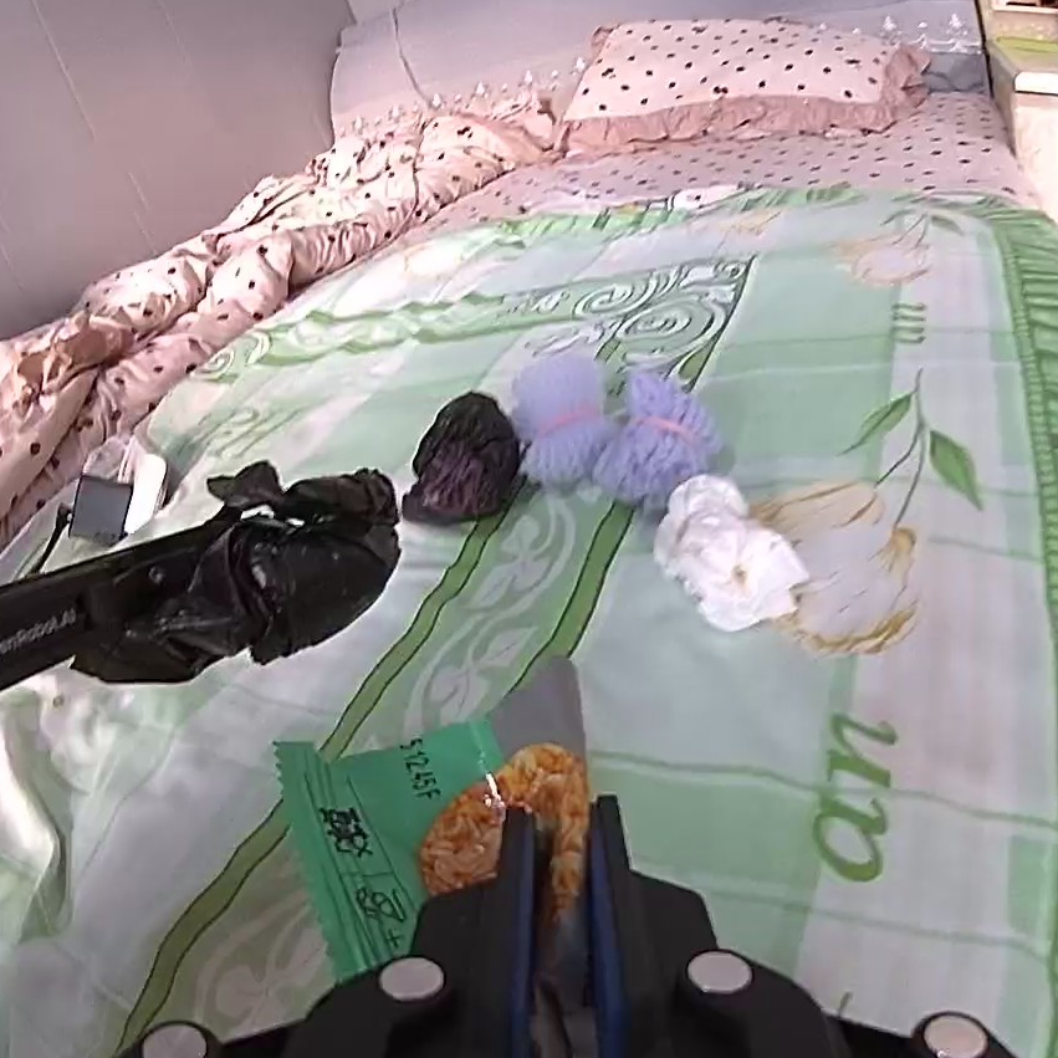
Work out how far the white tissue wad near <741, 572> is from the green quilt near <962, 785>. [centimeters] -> 12.5
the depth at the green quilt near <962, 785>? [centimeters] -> 22.1
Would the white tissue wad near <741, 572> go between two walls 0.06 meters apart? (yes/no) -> yes
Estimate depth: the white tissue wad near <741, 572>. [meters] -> 0.303
